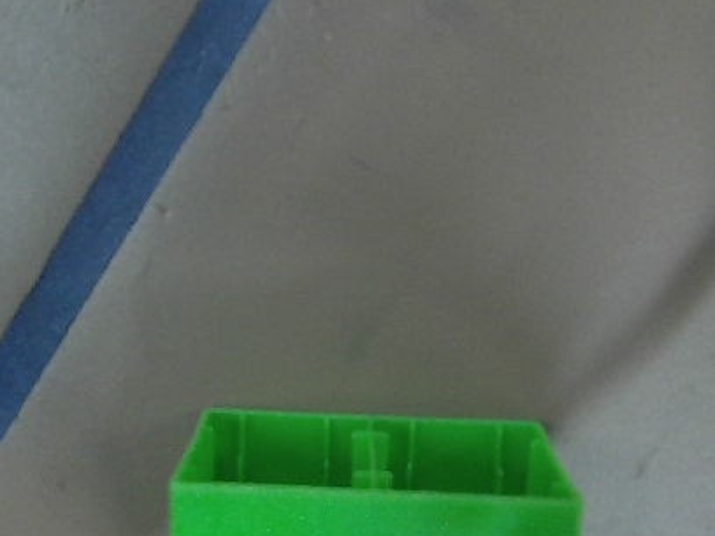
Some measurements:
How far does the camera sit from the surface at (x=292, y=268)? approx. 150 millimetres
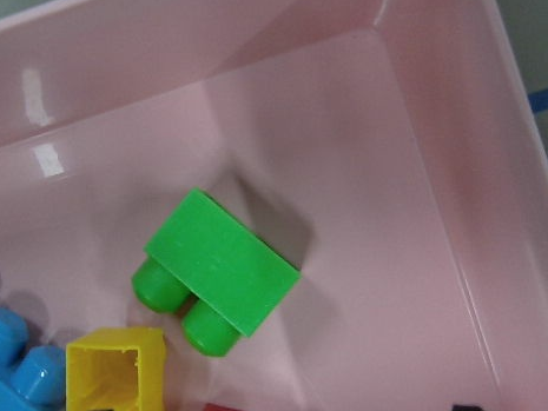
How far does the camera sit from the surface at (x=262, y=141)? approx. 280 millimetres
